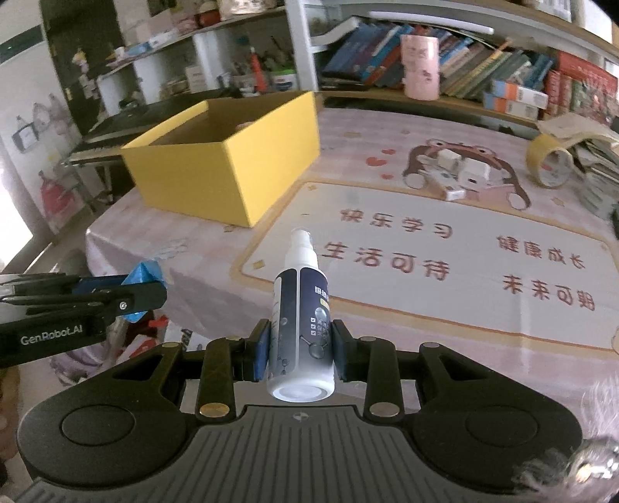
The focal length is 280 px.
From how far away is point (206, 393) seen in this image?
0.062 metres

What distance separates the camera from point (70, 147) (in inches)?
70.28

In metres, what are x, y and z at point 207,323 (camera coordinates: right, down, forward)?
(-0.128, 0.093, 0.385)

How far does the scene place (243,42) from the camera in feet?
2.896

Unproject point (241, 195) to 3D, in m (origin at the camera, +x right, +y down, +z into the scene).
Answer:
(-0.065, -0.071, 0.321)

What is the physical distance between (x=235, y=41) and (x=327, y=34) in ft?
1.675

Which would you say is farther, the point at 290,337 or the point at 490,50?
the point at 490,50

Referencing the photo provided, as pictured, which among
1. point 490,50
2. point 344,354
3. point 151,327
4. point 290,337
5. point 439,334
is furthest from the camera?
point 151,327

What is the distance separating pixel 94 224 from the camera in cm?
45.4

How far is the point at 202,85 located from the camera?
2.937 ft

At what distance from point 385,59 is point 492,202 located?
51.0 cm

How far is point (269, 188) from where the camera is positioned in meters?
0.367

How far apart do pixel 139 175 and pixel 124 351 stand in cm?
97.1

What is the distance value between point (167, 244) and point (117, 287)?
0.757ft

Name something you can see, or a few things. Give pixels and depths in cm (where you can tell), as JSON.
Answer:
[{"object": "yellow box", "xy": [228, 170], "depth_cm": 29.8}, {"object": "tape roll", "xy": [549, 163]}, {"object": "spray bottle", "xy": [302, 325], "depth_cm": 12.1}, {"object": "blue packet", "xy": [145, 275], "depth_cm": 17.7}, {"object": "mat", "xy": [464, 263], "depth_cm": 26.8}]

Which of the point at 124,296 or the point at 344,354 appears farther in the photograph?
the point at 124,296

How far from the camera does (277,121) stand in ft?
1.125

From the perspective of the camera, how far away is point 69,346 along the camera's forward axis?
10.2 centimetres
